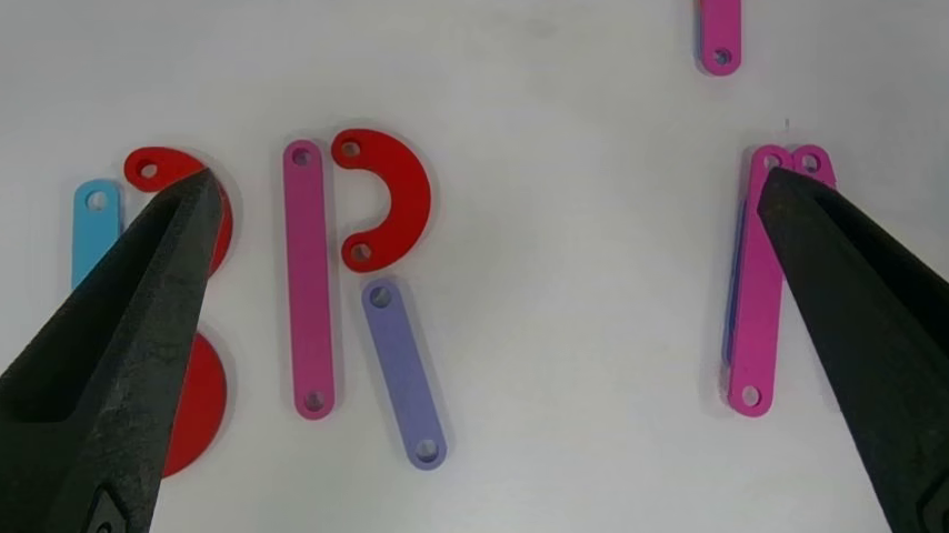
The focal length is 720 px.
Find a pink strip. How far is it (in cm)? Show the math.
Pixel: (302, 172)
Edges: (302, 140), (315, 418)
Size in pixels = √((315 − 302)² + (418 − 140)²) = 278 px
Actual size ≈ 13.0 cm
Distance from the camera = focal length × actual size / size in pixels = 720 × 13.0 / 278 = 33.7 cm
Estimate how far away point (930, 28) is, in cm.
38.2
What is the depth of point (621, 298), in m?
0.342
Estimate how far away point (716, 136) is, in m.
0.362
